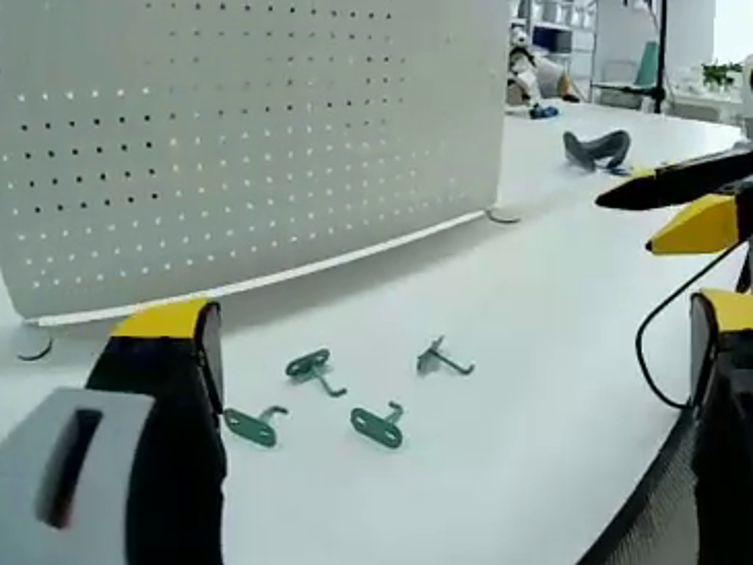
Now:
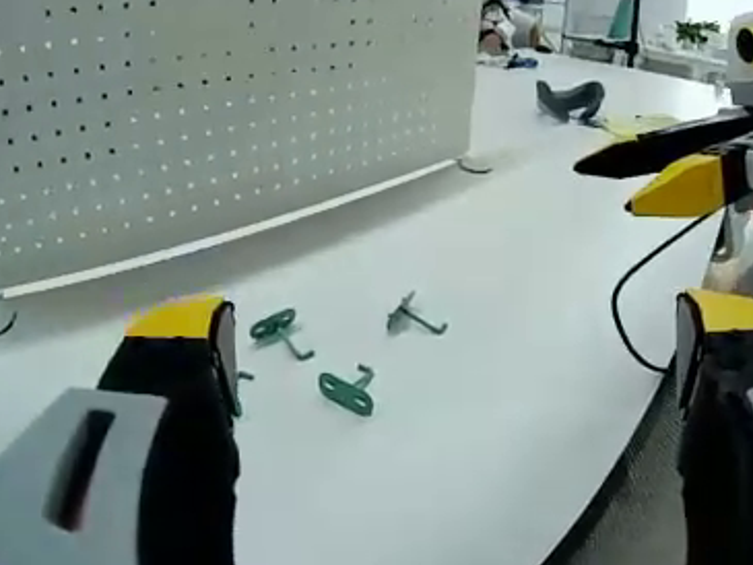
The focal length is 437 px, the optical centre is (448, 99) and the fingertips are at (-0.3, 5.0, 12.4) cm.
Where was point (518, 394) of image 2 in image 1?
[540, 432]
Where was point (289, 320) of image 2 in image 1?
[323, 360]
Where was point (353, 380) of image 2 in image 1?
[384, 415]
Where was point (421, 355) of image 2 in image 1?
[450, 395]
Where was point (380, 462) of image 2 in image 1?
[408, 491]
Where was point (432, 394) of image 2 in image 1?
[460, 432]
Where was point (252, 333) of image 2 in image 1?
[287, 370]
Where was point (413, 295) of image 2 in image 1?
[443, 339]
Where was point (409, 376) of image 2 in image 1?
[438, 414]
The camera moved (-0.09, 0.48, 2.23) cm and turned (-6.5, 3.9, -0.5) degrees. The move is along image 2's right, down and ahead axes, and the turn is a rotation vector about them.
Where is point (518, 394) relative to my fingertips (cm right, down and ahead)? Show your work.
In image 1: (540, 432)
Lens distortion: too large to triangulate
Depth by eye ≈ 26.6 cm
Right of the camera ≈ 5.2 cm
Down from the camera ≈ 21.8 cm
From the fingertips = (right, down, depth) - fingertips = (5.2, 21.8, 26.6) - (-0.3, 5.0, 12.4) = (5.5, 16.8, 14.2) cm
Is that point where the fingertips would close? no
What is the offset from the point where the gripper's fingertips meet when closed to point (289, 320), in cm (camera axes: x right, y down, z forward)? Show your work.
In image 1: (323, 360)
Lens distortion: too large to triangulate
Depth by eye ≈ 31.1 cm
Right of the camera ≈ -13.1 cm
Down from the camera ≈ 18.3 cm
From the fingertips = (right, down, depth) - fingertips = (-13.1, 18.3, 31.1) - (-0.3, 5.0, 12.4) = (-12.8, 13.3, 18.7) cm
Is that point where the fingertips would close? no
